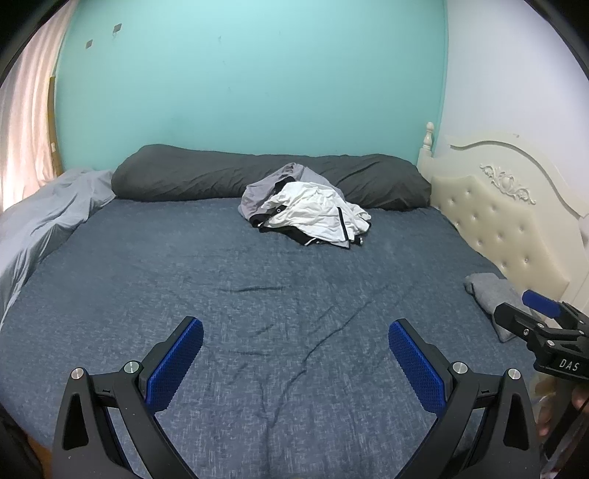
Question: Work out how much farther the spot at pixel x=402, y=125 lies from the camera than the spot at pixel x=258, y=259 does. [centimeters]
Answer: 49.4cm

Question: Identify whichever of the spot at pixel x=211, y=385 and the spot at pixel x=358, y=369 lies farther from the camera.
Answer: The spot at pixel x=358, y=369

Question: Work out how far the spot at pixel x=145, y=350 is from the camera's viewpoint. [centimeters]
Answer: 39.1cm

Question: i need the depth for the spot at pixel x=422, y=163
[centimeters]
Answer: 133.4cm

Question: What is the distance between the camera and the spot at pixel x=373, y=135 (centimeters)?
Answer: 125.6cm

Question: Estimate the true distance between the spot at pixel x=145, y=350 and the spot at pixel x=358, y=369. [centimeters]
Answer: 48.0cm

